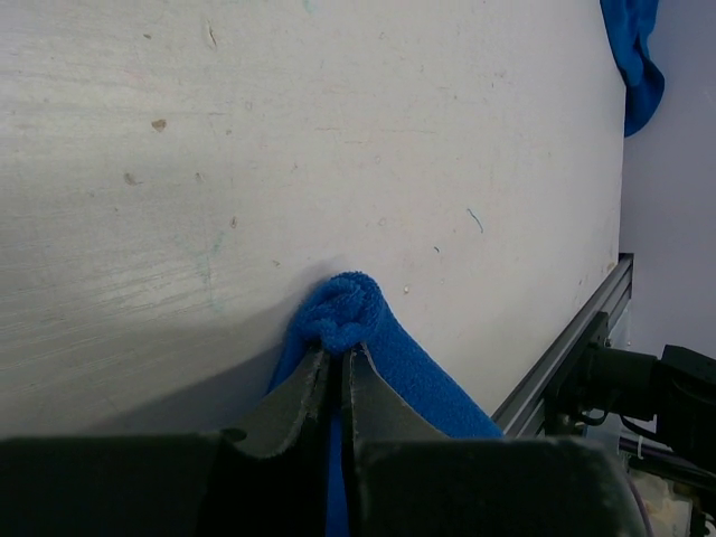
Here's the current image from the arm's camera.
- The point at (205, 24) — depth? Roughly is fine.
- Its depth is about 11 centimetres.
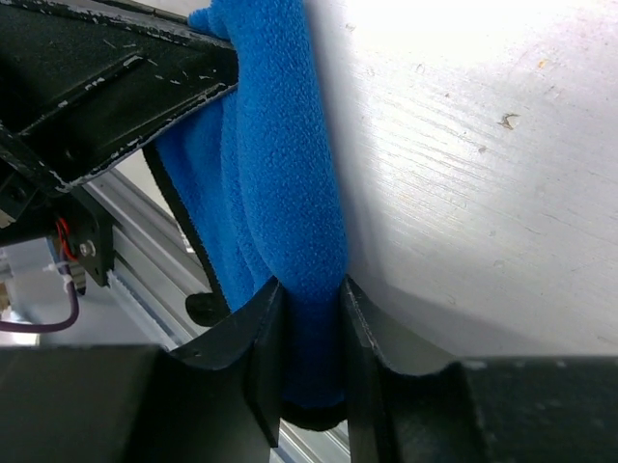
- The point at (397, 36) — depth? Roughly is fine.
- Its depth is about 11 centimetres.
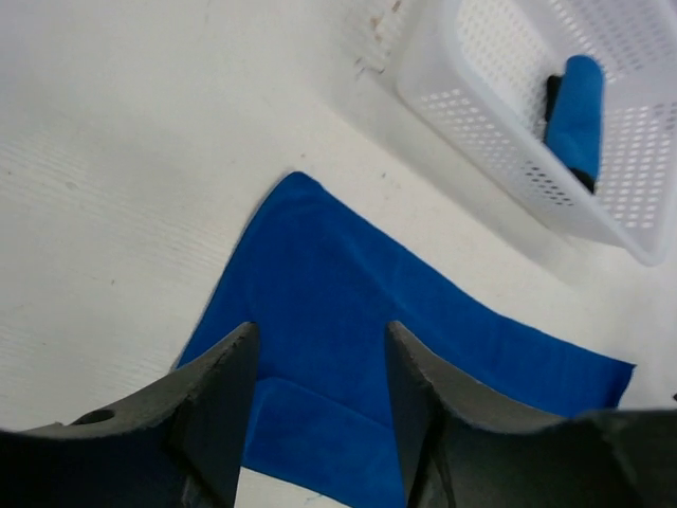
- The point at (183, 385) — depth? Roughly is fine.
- Its depth is about 9 centimetres.
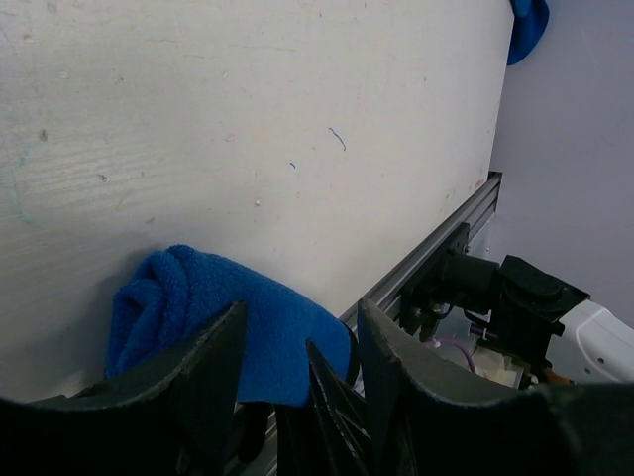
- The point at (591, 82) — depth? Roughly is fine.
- Its depth is about 55 centimetres.
